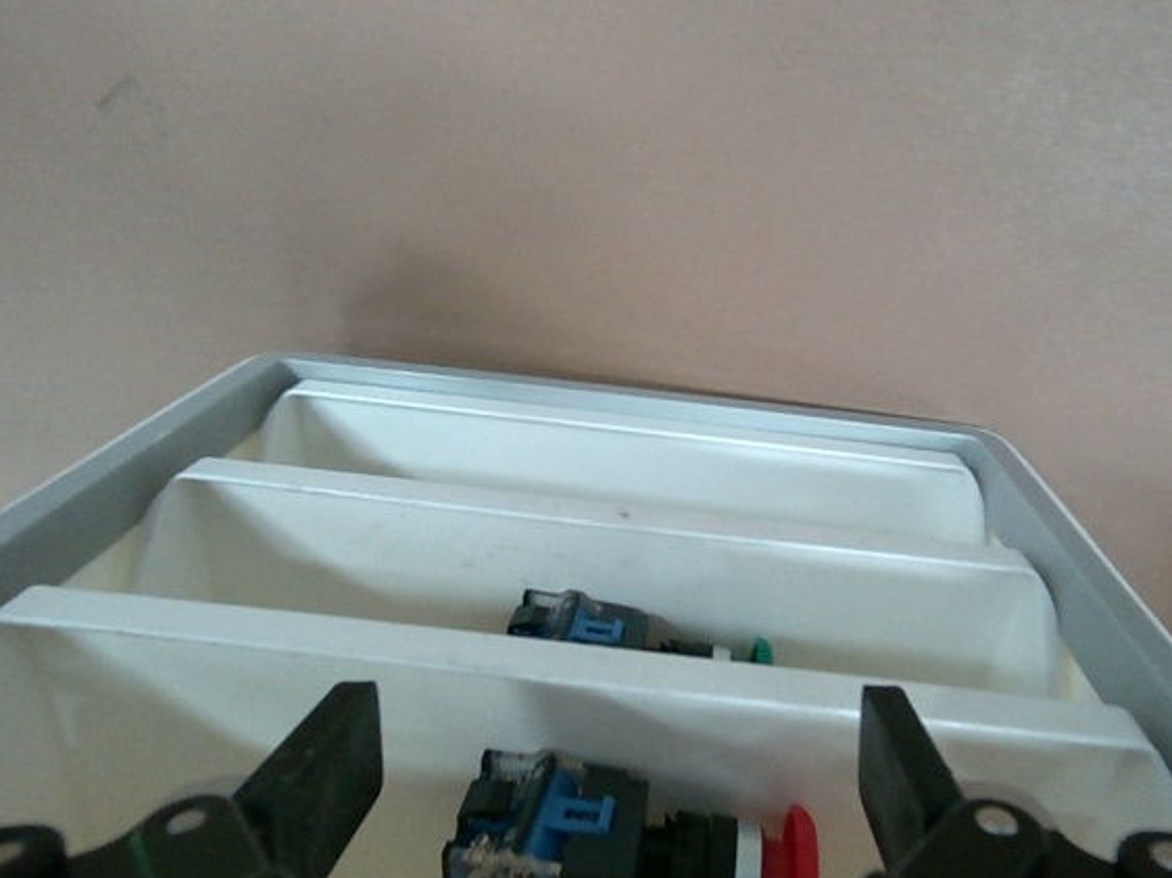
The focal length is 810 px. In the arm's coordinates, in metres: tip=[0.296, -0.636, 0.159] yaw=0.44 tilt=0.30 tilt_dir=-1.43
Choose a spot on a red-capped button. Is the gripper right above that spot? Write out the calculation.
Red-capped button: pixel (626, 858)
Spot straight below the gripper: (629, 702)
Offset right in the image ≈ 0.001 m
Offset up in the image ≈ -0.027 m
Image right, in the arm's axes = (cos(yaw), sin(yaw)) = (cos(0.44), sin(0.44)) = (0.905, 0.426)
Image up, in the arm's axes = (-sin(yaw), cos(yaw)) = (-0.426, 0.905)
Move = offset right × image right + offset up × image up = 0.001 × (0.905, 0.426) + (-0.027) × (-0.426, 0.905) = (0.012, -0.024) m
Goal = tip + move = (0.296, -0.636) + (0.012, -0.024) = (0.308, -0.660) m
Distance to move = √(0.012² + (-0.024)²) = 0.027 m
Lined up (within 0.02 m)? 0.027 ≥ 0.02, so no
